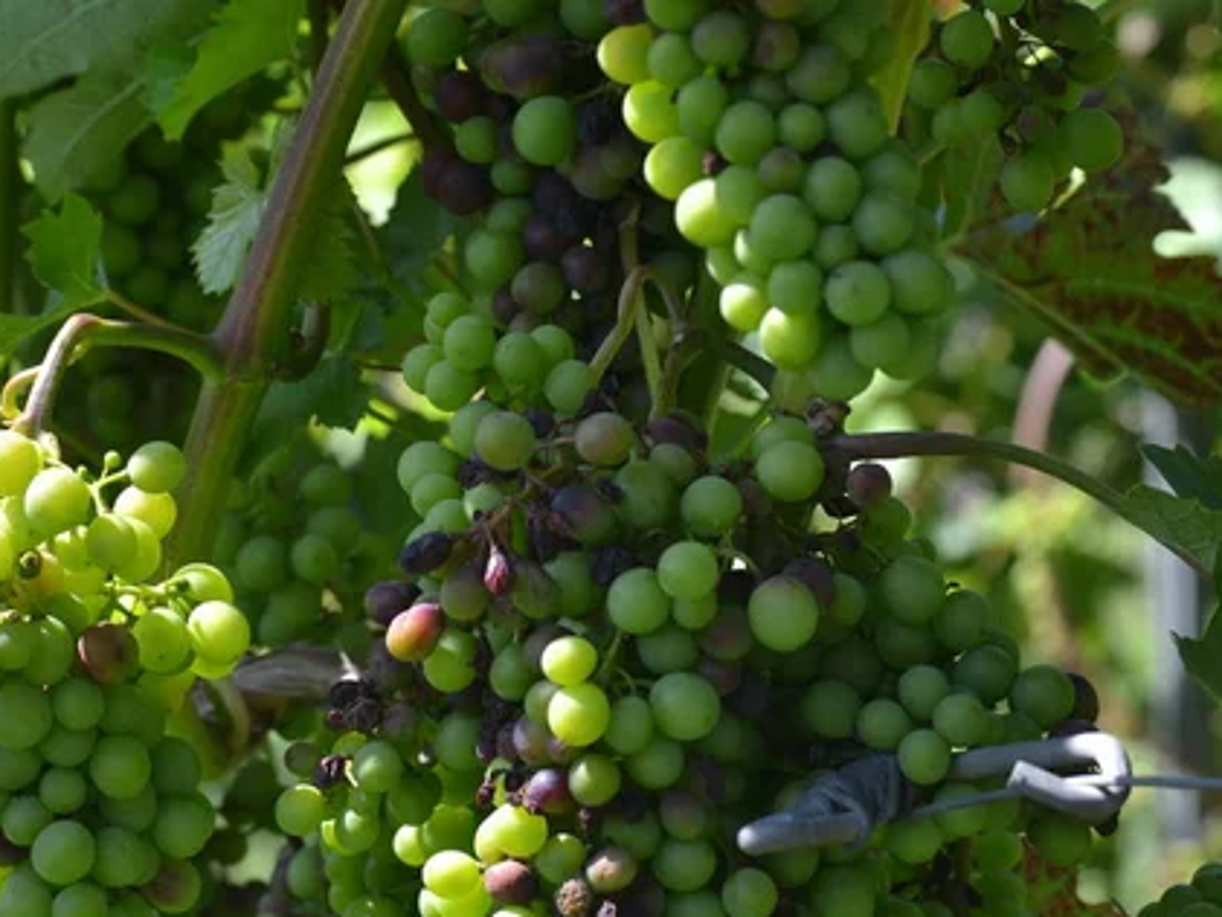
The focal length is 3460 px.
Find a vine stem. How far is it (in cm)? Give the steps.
Pixel: (1002, 454)
Edge pixels: (837, 436), (1203, 564)
Size in pixels = √((1203 − 837)² + (564 − 436)²) = 388 px
Actual size ≈ 7.8 cm
Depth = focal length × actual size / size in pixels = 3460 × 7.8 / 388 = 69.6 cm
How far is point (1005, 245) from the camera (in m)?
0.93
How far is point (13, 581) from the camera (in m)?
0.68
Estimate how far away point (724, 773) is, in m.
0.67
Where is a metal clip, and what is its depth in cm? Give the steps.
Pixel: (886, 790)
Edge pixels: (741, 828), (1130, 761)
Size in pixels = √((1130 − 741)² + (828 − 761)²) = 395 px
Actual size ≈ 7.4 cm
Depth = focal length × actual size / size in pixels = 3460 × 7.4 / 395 = 64.8 cm
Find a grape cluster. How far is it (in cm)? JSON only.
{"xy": [645, 770], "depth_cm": 65.5}
